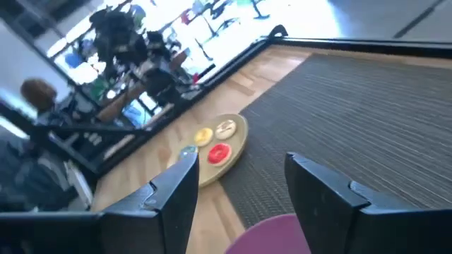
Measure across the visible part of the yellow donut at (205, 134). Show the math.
Actual span ~ 4.8 cm
Edges: (196, 144), (211, 129)
Span in the image = sqrt((211 - 196)**2 + (144 - 129)**2) = 21 px
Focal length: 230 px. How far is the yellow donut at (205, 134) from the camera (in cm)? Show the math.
Depth = focal length * actual span / span in the image = 230 * 4.8 / 21 = 52.6 cm
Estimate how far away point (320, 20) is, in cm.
309.0
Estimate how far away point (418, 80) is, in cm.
32.9
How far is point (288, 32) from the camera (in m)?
0.712
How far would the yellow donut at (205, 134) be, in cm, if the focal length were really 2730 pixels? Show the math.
Depth = focal length * actual span / span in the image = 2730 * 4.8 / 21 = 624.0 cm
